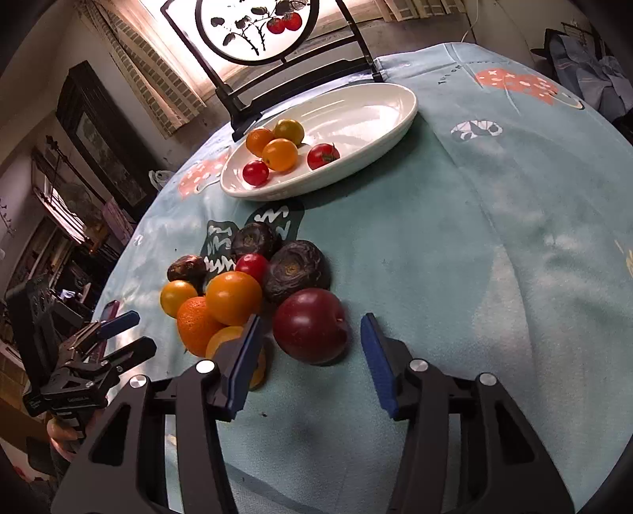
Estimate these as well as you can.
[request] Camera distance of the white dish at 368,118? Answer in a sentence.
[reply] The distance between the lens and the white dish at 368,118 is 262 mm.
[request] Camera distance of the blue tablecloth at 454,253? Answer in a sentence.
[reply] The distance between the lens and the blue tablecloth at 454,253 is 123 mm.
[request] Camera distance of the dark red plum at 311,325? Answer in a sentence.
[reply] The distance between the lens and the dark red plum at 311,325 is 107 mm.
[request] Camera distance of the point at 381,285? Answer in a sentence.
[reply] The distance between the lens and the point at 381,285 is 135 mm.
